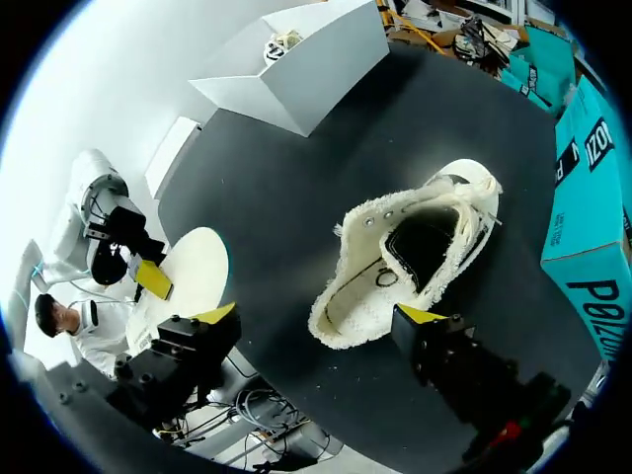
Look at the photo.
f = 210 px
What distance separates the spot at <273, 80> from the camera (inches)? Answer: 8
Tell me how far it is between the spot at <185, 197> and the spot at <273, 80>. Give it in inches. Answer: 14
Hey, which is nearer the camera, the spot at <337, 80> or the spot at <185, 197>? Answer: spot at <337, 80>
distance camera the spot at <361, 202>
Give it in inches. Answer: 10
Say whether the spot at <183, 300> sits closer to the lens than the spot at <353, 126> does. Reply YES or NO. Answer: YES
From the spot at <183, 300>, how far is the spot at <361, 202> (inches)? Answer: 9
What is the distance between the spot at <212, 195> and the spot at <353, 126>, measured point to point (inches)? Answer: 12
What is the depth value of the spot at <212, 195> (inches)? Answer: 15
